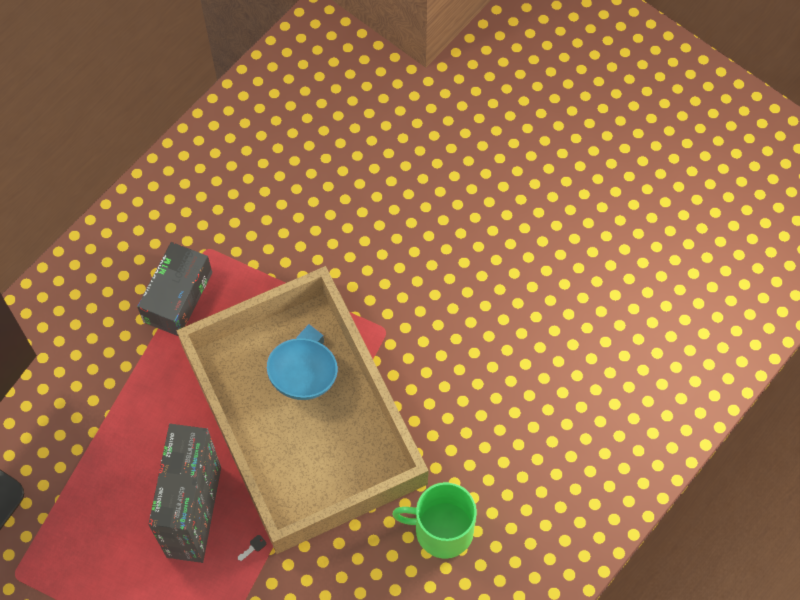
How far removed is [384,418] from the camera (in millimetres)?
2653

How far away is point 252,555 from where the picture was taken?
257.0 cm

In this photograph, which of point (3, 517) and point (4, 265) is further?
point (4, 265)

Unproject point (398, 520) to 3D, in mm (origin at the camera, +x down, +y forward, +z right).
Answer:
(339, 2551, -2)

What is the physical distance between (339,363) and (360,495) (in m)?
0.255

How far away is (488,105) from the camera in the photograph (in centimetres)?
287.8

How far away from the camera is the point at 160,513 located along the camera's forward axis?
2.394m

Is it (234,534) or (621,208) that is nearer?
(234,534)

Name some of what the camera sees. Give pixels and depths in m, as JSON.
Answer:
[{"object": "bowl", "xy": [302, 369], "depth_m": 2.657}, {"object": "mug", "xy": [442, 519], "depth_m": 2.589}]

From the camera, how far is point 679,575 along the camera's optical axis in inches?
129.14

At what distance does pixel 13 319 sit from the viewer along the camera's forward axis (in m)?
2.424

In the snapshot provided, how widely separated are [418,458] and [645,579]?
91.1cm

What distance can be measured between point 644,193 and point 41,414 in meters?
1.064

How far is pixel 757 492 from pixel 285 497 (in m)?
1.169

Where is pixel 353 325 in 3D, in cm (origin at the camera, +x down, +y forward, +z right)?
(4.0, 263.7, -7.4)

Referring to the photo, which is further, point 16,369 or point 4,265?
point 4,265

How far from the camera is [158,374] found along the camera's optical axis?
2687mm

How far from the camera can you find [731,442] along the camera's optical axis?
3386 millimetres
